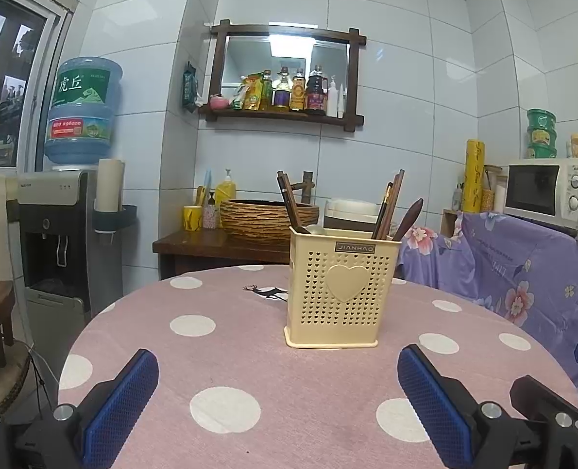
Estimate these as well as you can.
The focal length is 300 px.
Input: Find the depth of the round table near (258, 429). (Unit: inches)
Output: roughly 8.8 inches
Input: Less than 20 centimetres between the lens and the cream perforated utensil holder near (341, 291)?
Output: no
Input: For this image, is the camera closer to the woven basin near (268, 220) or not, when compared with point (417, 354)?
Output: no
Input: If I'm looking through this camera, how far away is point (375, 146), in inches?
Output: roughly 54.8 inches
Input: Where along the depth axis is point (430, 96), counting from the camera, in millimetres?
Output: roughly 1345 millimetres
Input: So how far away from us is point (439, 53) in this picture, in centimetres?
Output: roughly 129.9 centimetres
